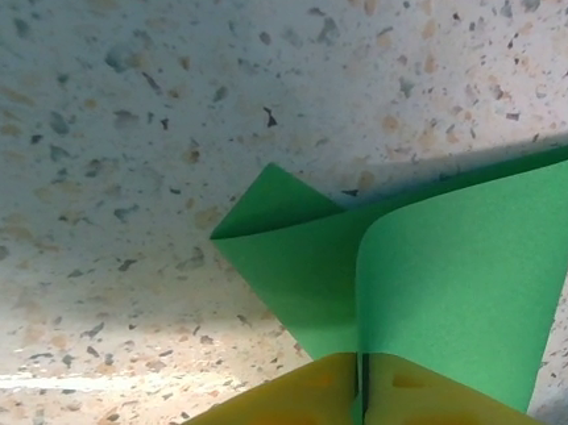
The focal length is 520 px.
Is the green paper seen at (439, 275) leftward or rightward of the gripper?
right
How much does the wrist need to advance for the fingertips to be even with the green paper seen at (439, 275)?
0.9 inches
